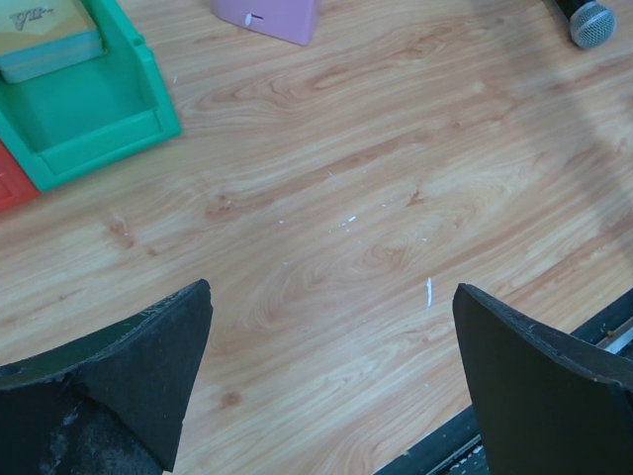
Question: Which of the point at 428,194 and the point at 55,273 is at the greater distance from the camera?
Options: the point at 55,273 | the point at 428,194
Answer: the point at 428,194

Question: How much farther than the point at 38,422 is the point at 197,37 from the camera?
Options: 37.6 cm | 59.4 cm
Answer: 37.6 cm

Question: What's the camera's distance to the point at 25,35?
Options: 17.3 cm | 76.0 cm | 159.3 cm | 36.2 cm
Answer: 36.2 cm

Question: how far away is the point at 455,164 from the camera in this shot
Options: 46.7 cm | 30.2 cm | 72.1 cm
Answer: 46.7 cm

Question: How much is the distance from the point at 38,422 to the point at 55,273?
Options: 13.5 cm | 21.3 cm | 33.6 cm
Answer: 33.6 cm

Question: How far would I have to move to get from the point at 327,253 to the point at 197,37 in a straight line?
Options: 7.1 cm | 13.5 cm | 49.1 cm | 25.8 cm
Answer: 25.8 cm

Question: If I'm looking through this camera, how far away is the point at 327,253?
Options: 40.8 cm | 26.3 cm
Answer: 40.8 cm

